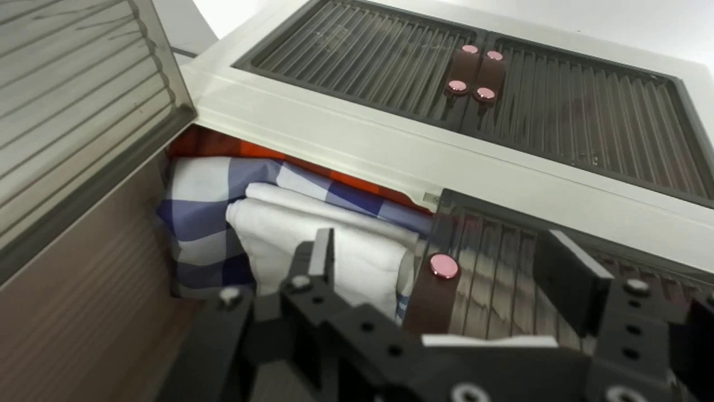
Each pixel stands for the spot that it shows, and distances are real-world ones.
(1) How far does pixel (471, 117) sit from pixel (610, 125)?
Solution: 12.5 cm
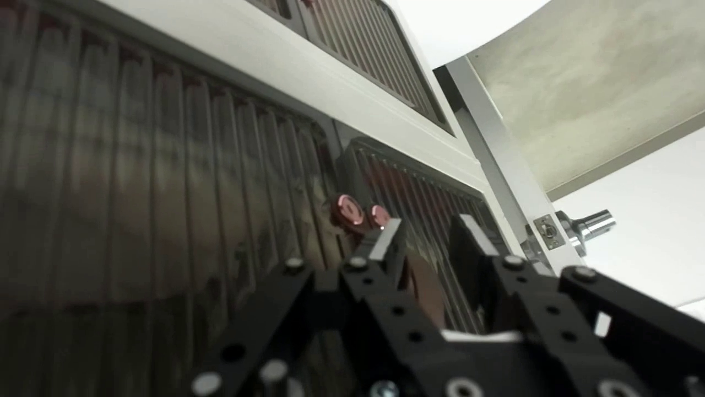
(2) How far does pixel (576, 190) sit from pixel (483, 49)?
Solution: 186.6 cm
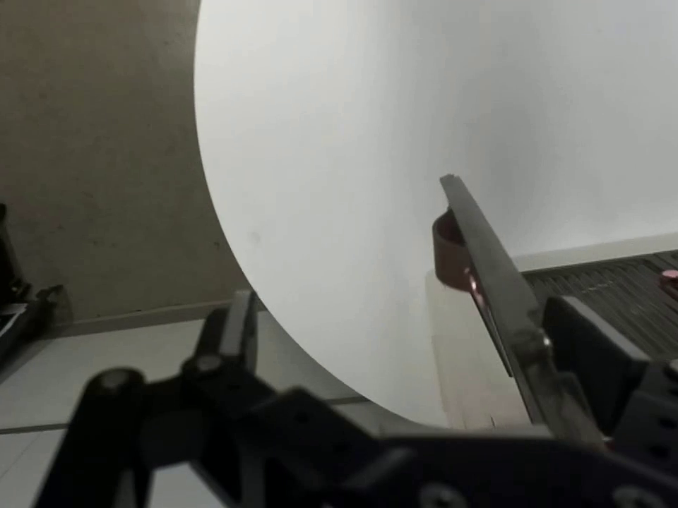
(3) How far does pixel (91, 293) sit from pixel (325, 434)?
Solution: 179.8 cm
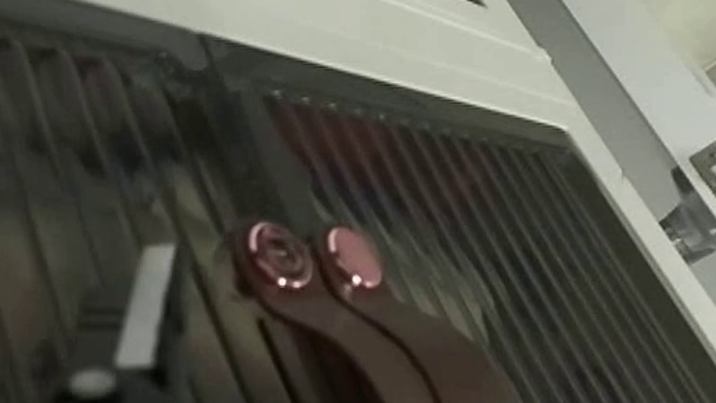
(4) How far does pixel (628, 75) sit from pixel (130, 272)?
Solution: 66.5 cm
